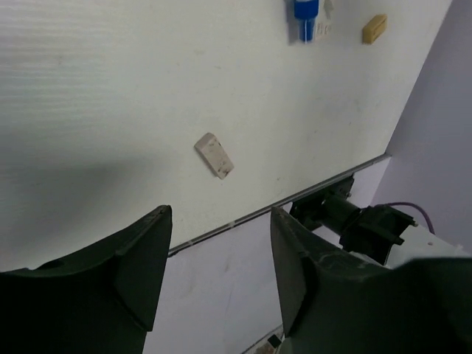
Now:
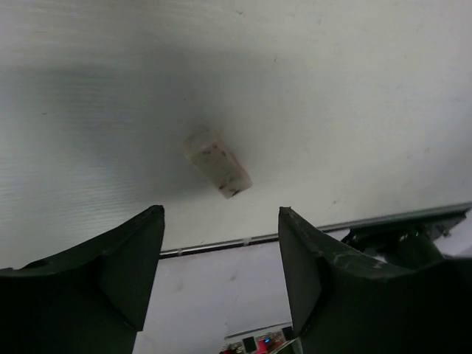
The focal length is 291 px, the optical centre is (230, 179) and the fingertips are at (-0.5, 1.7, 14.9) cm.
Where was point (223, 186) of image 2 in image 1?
[220, 169]
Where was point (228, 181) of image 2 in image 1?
[222, 164]
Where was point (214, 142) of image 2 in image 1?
[214, 137]
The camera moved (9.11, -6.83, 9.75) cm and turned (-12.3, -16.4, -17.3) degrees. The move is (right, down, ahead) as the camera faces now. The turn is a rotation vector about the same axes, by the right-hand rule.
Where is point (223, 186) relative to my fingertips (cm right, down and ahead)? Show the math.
Match in image 1: (220, 169)
Lens distortion: small
With the camera's turn undone = (220, 169) rotated by (12.3, 16.4, 17.3) degrees = (319, 115)
Parallax in x = 319 - 223 = 96 px
Pixels from centre = 319 - 230 = 89 px
Depth = (focal length × move right - pixels from centre × move ahead) / parallax = (291 × 9.11 - 89 × 9.75) / 96 = (2651.01 - 867.75) / 96 = 1783.26 / 96 = 18.6 cm
Right of the camera = (x - centre x) × depth / focal length = (223 - 230) × 18.6 / 291 = -0.4 cm
Down from the camera = (y - centre y) × depth / focal length = (186 - 179) × 18.6 / 291 = 0.4 cm
Offset = (right, down, depth) - fingertips = (-0.4, 0.4, 18.6) - (-0.5, 1.7, 14.9) = (0.1, -1.3, 3.7) cm
Between the fingers? no
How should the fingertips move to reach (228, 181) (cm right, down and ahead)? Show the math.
Match in image 1: (222, 164)
Lens distortion: small
With the camera's turn undone = (222, 164) rotated by (12.3, 16.4, 17.3) degrees = (323, 110)
Parallax in x = 323 - 228 = 95 px
Pixels from centre = 323 - 230 = 93 px
Depth = (focal length × move right - pixels from centre × move ahead) / parallax = (291 × 9.11 - 93 × 9.75) / 95 = (2651.01 - 906.75) / 95 = 1744.26 / 95 = 18.4 cm
Right of the camera = (x - centre x) × depth / focal length = (228 - 230) × 18.4 / 291 = -0.1 cm
Down from the camera = (y - centre y) × depth / focal length = (181 - 179) × 18.4 / 291 = 0.1 cm
Offset = (right, down, depth) - fingertips = (-0.1, 0.1, 18.4) - (-0.5, 1.7, 14.9) = (0.4, -1.6, 3.5) cm
Between the fingers? no
